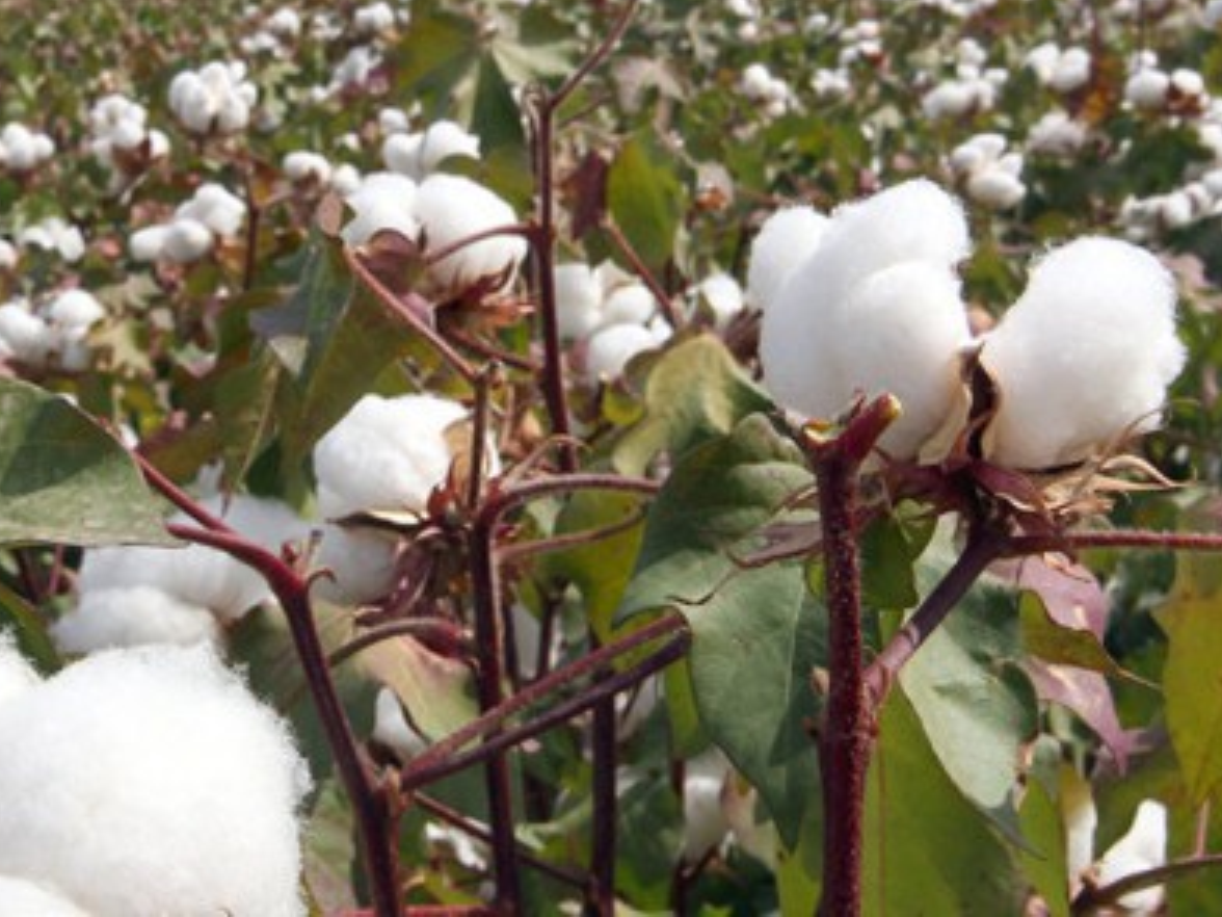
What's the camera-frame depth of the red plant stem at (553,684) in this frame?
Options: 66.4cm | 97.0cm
97.0cm
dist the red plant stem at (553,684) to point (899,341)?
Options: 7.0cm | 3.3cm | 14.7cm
14.7cm
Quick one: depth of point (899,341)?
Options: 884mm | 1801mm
884mm
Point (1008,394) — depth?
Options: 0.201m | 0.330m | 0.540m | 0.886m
0.886m
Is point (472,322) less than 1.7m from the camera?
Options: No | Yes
Yes
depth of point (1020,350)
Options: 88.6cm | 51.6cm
88.6cm
